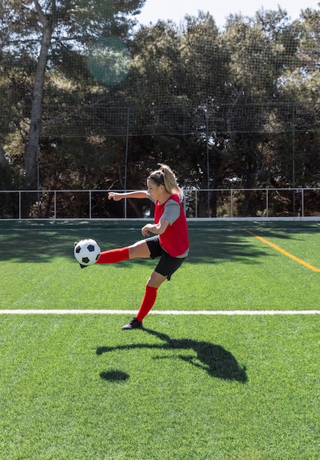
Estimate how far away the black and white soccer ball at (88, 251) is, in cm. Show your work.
Edge pixels: (86, 239), (86, 267)
Real span ≈ 26.1 cm
Span in pixels = 267 − 239 = 28 px
Focal length ≈ 470 px
Distance = focal length × real span ÷ span in pixels = 470 × 26.1 ÷ 28 = 438.1 cm
